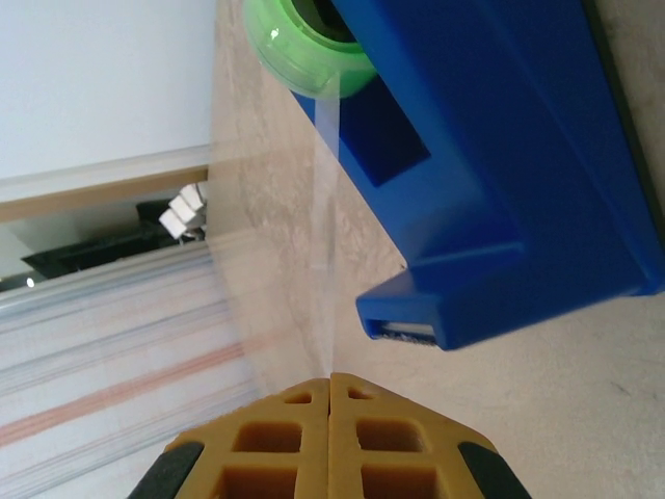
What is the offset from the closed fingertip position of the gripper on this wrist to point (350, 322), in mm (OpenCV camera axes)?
(15, 23, 214)

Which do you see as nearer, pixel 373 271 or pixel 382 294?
pixel 382 294

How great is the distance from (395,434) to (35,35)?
0.528m

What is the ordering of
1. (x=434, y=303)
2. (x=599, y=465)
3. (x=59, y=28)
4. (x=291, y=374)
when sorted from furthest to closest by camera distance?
(x=291, y=374) > (x=59, y=28) > (x=599, y=465) > (x=434, y=303)

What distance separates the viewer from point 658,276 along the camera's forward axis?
98 mm

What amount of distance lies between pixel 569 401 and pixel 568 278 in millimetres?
78

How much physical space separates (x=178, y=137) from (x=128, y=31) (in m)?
0.224

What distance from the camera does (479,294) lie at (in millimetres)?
87

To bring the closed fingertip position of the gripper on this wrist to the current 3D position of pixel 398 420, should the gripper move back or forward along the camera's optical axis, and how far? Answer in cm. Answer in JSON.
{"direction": "back", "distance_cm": 2.2}

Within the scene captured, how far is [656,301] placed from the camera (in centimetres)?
11.1

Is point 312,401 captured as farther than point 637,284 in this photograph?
No

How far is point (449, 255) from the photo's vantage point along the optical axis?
0.112m

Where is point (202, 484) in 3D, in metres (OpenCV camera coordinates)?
(-0.017, 0.032, 0.054)

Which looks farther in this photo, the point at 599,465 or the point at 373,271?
the point at 373,271

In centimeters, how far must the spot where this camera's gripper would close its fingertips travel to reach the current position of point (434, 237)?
5.0

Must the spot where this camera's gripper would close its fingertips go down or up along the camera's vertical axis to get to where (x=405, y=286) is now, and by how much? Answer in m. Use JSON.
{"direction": "up", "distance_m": 0.024}

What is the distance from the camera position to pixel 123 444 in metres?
0.806

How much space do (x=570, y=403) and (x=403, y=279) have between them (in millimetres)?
86

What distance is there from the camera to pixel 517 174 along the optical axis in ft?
0.296

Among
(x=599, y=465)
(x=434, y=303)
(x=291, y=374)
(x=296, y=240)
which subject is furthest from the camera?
(x=291, y=374)

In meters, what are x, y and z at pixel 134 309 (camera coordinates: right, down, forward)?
(-0.429, 0.137, 0.893)

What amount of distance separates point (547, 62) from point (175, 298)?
0.937 metres

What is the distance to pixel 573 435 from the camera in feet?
0.487

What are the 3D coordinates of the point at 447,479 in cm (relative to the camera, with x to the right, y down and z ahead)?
(1.6, 3.2, 5.5)

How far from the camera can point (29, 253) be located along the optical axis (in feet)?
11.488

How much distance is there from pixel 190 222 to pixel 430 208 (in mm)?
3231

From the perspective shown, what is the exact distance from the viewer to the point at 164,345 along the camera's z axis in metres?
0.889
